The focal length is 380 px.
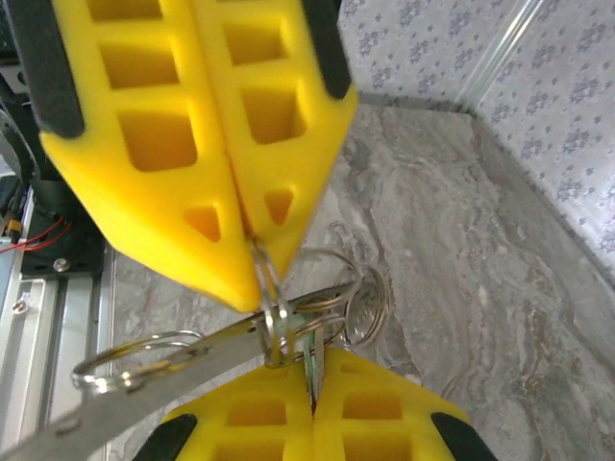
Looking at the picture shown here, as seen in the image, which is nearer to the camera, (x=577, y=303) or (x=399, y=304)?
(x=399, y=304)

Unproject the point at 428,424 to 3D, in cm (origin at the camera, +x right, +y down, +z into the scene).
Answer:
(1.9, 3.1, 6.0)

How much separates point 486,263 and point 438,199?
129mm

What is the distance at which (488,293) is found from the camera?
0.509m

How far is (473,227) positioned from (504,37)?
1.475ft

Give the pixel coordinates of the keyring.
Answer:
(270, 309)

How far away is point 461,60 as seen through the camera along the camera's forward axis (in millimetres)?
794

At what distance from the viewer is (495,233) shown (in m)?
0.595

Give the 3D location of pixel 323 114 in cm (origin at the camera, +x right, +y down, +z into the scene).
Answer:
(0.3, -2.0, 6.5)

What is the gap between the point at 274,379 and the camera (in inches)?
3.03

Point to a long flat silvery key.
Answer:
[154, 380]

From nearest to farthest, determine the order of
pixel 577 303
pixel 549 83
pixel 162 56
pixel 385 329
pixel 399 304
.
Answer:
1. pixel 162 56
2. pixel 385 329
3. pixel 399 304
4. pixel 577 303
5. pixel 549 83

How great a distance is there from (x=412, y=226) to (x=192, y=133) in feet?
1.710

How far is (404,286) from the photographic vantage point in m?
0.477

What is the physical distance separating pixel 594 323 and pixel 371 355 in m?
0.358

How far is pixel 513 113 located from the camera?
0.779 meters

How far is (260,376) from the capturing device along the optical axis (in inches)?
3.09

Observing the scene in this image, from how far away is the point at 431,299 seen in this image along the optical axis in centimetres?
47.6

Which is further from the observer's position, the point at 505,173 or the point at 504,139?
the point at 504,139
